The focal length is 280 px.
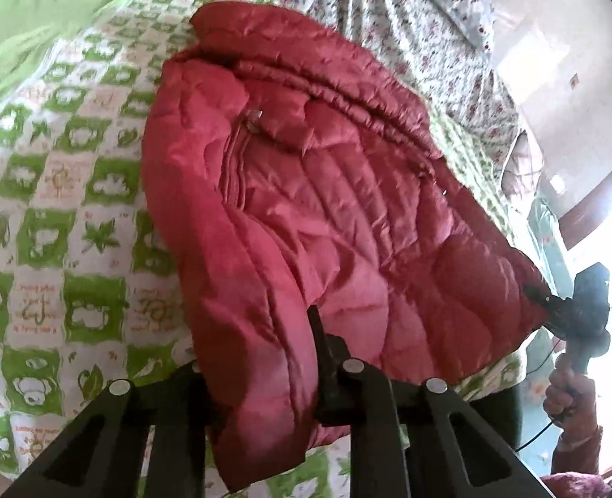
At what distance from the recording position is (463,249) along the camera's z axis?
0.941ft

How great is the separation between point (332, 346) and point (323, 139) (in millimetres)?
220

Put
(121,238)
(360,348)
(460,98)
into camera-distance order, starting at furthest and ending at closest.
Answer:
(460,98)
(360,348)
(121,238)

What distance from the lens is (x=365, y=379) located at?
0.08m

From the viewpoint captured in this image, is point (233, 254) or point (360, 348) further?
point (360, 348)

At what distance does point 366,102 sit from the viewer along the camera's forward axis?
32.0 centimetres

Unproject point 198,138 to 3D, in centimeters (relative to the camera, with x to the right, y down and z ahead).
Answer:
(-6.8, -7.1, 15.7)

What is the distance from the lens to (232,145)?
192 mm

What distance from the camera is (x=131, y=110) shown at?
184 mm

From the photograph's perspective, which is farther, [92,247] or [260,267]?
[92,247]

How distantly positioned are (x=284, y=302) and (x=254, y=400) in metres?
0.03

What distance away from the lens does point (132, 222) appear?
150mm

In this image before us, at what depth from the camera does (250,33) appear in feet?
0.79

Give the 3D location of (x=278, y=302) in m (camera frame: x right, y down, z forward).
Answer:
(-0.008, 0.017, 0.085)

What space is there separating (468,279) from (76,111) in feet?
1.35

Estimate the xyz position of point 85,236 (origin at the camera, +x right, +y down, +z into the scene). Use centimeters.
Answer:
(-13.2, -0.6, 12.7)

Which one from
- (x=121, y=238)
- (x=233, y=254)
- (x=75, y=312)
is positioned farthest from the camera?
(x=121, y=238)

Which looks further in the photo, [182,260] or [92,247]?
[92,247]

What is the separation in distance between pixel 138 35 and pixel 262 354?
423mm

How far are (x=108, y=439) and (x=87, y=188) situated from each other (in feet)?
0.54

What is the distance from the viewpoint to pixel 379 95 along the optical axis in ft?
1.11

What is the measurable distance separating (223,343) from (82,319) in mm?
112

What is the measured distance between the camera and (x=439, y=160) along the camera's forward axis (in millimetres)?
440
